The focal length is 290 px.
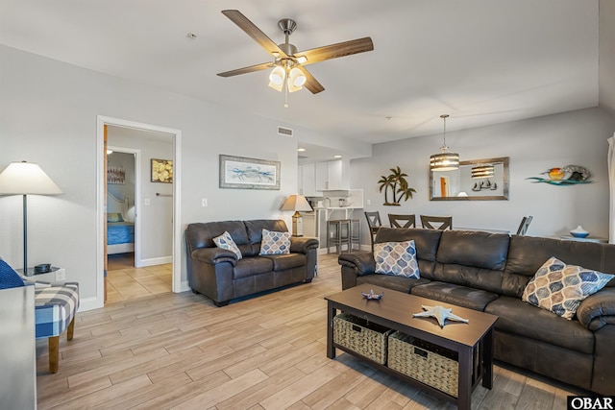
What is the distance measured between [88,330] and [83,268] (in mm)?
792

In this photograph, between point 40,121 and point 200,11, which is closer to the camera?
point 200,11

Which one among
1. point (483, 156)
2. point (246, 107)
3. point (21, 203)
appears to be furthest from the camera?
point (483, 156)

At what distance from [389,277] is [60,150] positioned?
368 centimetres

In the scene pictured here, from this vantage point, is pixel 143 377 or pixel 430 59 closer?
pixel 143 377

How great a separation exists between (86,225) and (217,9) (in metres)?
2.66

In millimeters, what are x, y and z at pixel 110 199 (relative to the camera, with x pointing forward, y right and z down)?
(6871, -4714, -138)

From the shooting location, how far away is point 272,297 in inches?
146

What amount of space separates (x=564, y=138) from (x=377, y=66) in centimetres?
372

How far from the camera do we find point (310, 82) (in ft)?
8.32

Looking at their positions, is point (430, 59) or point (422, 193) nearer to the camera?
point (430, 59)

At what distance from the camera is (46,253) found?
296 centimetres

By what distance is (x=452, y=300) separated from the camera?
2424mm

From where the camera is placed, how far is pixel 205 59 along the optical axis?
9.46ft

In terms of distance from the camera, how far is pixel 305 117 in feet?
16.0

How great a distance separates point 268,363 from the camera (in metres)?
2.19

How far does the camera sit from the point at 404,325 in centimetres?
179

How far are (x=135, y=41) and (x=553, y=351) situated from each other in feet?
13.3

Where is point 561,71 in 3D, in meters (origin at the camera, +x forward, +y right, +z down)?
(3.13, 2.77, -1.45)

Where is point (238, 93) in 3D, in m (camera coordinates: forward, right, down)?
(3.79, -0.91, -1.47)

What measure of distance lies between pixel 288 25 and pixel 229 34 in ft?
1.79

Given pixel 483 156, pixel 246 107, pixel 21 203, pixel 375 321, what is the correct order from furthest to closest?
pixel 483 156, pixel 246 107, pixel 21 203, pixel 375 321

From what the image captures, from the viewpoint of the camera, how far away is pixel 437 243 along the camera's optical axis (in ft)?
10.4
